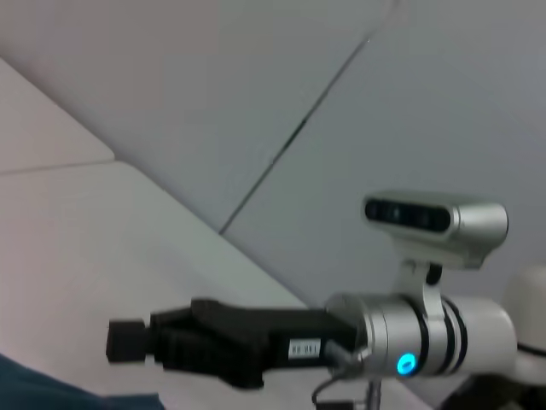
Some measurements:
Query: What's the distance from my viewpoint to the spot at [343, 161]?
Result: Depth: 68.9 centimeters.
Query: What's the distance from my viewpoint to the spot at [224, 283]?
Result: Depth: 62.1 centimeters.
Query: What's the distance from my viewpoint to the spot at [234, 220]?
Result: Depth: 74.0 centimeters.
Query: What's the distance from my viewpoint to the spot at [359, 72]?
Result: Depth: 66.6 centimeters.
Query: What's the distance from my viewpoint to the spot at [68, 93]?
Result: Depth: 77.2 centimeters.
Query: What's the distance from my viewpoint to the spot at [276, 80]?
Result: Depth: 69.6 centimeters.
